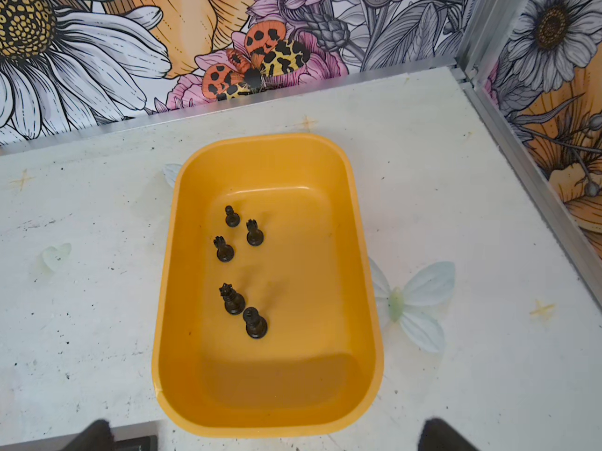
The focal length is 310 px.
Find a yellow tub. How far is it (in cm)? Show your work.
Pixel: (289, 384)
Edges: (254, 137), (271, 436)
Span in pixels = √((271 − 254)² + (436 − 137)²) = 299 px
True span ≈ 24.5 cm
Distance from the camera = focal length × true span ÷ span in pixels = 310 × 24.5 ÷ 299 = 25.4 cm
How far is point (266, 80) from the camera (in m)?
0.453
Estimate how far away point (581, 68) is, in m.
0.328
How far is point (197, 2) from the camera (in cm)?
35.8
